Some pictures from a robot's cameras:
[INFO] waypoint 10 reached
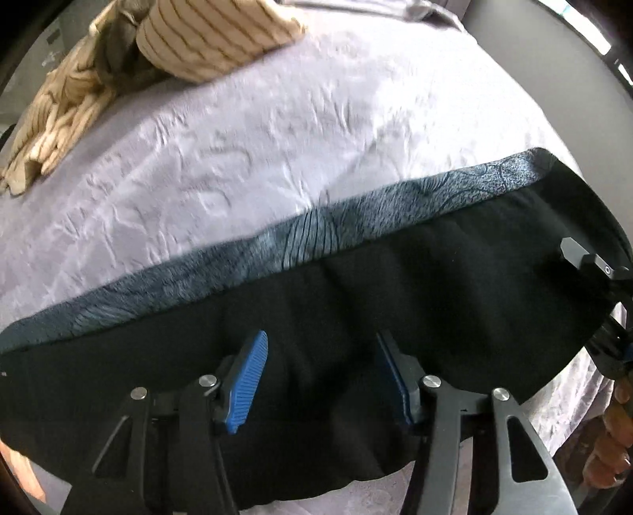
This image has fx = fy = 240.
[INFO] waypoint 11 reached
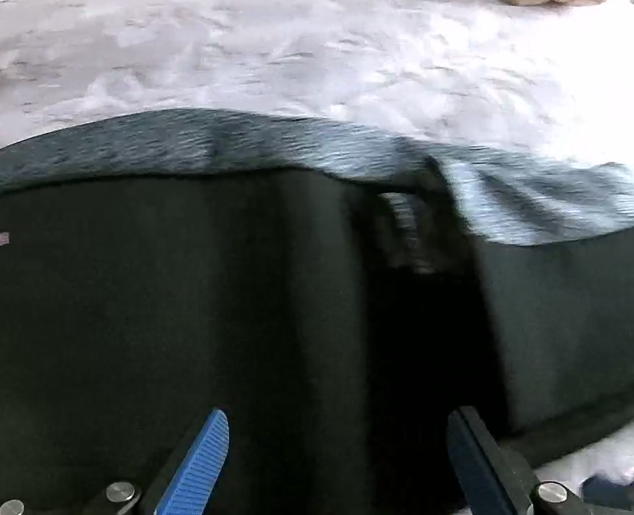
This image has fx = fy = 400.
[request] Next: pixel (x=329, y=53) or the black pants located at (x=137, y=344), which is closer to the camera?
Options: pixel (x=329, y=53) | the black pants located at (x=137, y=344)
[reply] the black pants located at (x=137, y=344)
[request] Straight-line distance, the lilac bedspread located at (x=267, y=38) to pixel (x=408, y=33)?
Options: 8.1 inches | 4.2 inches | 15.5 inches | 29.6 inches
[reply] 4.2 inches
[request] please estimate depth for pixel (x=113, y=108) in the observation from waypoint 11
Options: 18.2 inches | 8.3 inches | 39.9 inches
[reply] 8.3 inches
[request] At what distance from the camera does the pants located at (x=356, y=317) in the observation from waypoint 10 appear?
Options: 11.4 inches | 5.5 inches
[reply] 5.5 inches
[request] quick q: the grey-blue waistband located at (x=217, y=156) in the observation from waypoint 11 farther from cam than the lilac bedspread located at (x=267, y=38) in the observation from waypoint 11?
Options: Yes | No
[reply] No
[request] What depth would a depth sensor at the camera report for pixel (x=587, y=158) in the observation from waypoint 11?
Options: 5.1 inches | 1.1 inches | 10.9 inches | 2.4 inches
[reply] 10.9 inches
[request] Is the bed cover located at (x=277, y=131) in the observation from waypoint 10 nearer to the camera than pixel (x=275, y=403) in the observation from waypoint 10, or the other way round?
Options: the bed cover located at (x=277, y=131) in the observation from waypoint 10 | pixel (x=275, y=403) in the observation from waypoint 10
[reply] pixel (x=275, y=403) in the observation from waypoint 10
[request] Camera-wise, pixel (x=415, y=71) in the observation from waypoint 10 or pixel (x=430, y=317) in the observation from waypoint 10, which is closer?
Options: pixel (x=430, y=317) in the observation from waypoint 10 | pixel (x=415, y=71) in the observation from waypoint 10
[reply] pixel (x=430, y=317) in the observation from waypoint 10
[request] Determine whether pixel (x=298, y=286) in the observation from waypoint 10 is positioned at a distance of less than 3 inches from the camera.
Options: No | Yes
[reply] No
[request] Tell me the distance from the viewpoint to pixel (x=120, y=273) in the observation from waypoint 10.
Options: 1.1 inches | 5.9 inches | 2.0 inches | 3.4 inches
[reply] 5.9 inches
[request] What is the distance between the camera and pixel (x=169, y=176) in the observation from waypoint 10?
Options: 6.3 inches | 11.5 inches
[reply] 6.3 inches
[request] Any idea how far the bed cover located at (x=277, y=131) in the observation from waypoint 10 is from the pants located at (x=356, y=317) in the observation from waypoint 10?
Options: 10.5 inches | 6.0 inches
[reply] 6.0 inches
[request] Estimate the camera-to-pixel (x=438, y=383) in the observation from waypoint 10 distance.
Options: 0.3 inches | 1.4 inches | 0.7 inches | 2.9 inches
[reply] 2.9 inches
